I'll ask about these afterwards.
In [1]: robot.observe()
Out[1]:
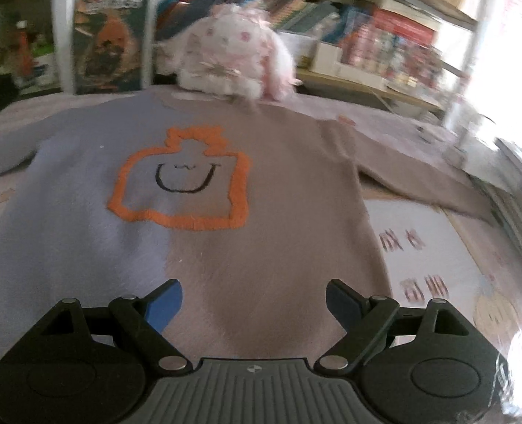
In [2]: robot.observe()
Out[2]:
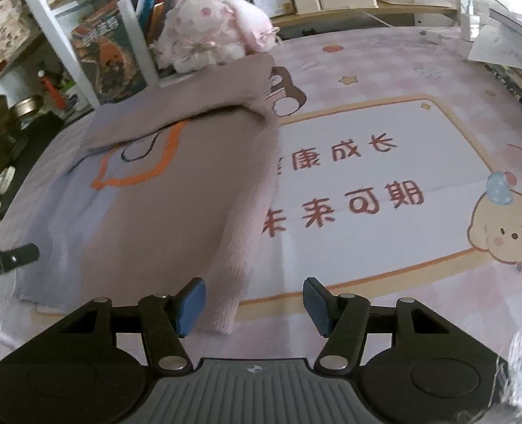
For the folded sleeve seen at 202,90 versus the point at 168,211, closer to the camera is the point at 168,211.
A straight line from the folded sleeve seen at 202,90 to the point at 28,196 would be 16.7 in long.
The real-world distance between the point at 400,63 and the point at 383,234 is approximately 11.7 in.
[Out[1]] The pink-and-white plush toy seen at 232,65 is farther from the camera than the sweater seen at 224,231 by 7.1 in.
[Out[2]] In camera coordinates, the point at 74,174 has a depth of 14.2 in.
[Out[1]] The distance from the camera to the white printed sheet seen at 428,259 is 9.8 in.
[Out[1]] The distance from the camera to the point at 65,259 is 6.9 in.
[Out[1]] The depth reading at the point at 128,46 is 14.9 in.
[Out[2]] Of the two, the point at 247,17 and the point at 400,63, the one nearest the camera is the point at 400,63.
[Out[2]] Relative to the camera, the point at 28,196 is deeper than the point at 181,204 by 7.0 in.
